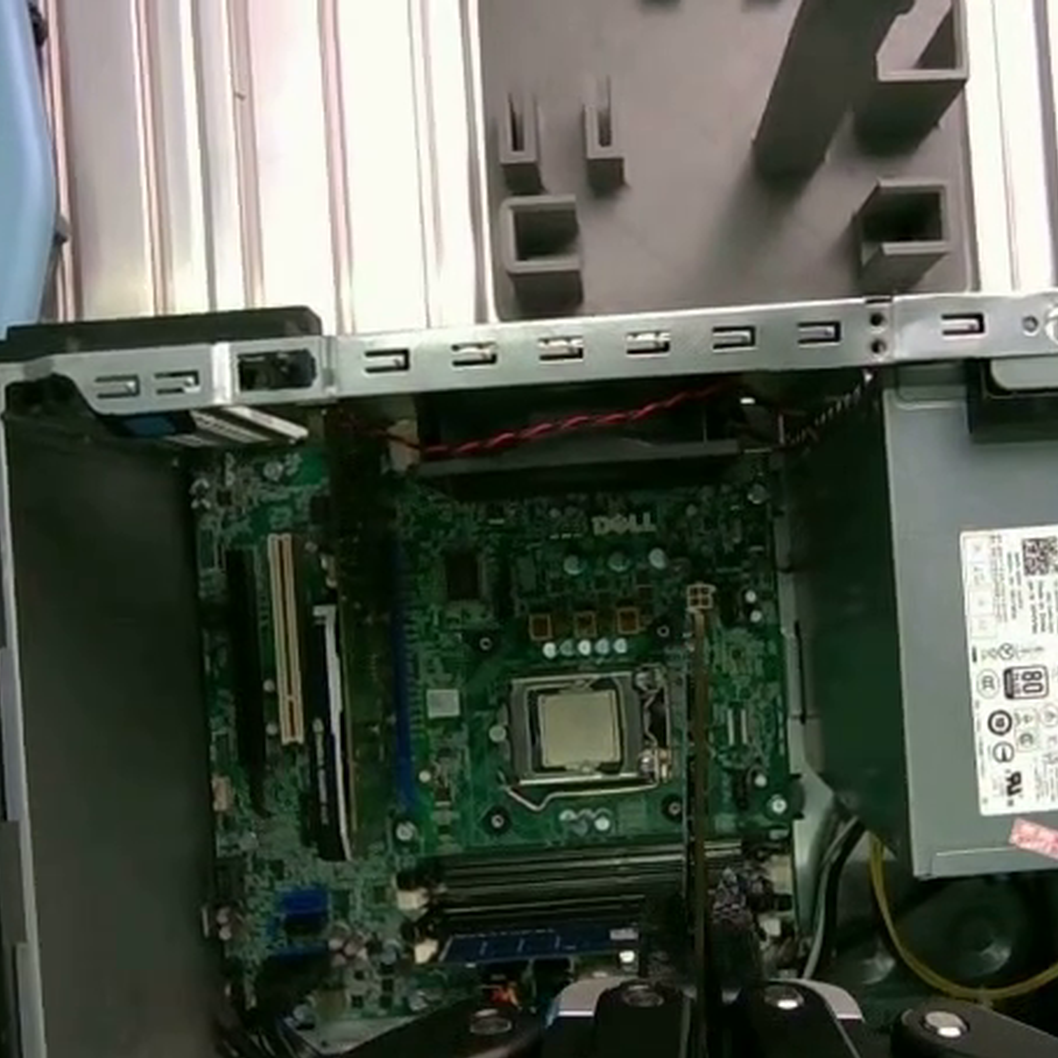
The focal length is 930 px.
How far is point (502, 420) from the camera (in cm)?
24.7
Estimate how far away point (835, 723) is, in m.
0.346
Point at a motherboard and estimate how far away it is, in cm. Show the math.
Location: (455, 711)
Opposite edges: (211, 753), (784, 731)
Apparent span = sqrt((784 - 211)^2 + (753 - 731)^2) = 573 px
Real span ≈ 24.1 cm
Distance = focal length * real span / apparent span = 930 * 24.1 / 573 = 39.1 cm
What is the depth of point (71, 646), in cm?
27.1
